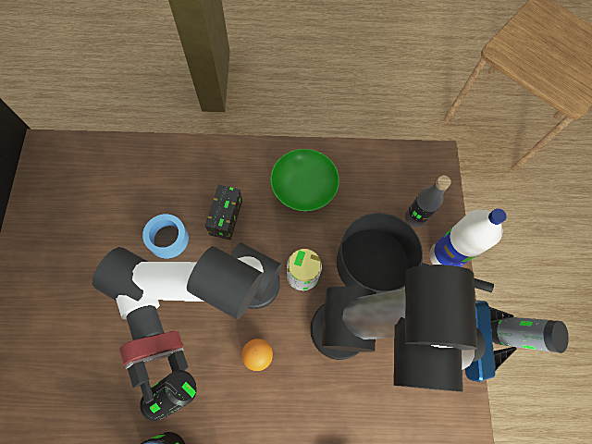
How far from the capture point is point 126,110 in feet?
6.751

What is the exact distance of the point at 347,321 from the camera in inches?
33.89

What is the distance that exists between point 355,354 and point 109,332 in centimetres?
61.0

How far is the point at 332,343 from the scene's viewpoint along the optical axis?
0.867 meters

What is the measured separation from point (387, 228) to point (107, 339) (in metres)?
0.764

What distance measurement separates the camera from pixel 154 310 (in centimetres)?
86.9

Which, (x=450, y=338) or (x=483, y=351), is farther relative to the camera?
(x=483, y=351)

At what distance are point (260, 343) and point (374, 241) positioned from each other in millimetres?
406

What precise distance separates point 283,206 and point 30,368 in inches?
29.12

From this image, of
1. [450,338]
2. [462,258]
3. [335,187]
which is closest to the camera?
[450,338]

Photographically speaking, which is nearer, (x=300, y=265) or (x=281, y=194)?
(x=300, y=265)

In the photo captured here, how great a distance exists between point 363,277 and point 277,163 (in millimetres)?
390

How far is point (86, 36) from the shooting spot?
2.197m

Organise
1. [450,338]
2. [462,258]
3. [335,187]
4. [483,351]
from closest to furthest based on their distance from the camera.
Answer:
[450,338] < [483,351] < [462,258] < [335,187]

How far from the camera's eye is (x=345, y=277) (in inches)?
43.21

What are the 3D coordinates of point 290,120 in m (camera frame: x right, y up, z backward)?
(-0.024, 0.476, -2.064)

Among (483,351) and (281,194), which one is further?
(281,194)

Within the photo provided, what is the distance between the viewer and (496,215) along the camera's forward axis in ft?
2.922

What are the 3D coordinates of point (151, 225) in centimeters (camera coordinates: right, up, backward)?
(-37.6, -0.8, -114.0)

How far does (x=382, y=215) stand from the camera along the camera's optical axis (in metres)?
1.107

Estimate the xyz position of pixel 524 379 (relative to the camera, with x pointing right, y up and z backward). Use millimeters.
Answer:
(885, -610, -1698)

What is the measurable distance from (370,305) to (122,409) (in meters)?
0.656

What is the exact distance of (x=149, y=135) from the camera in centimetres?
128.4
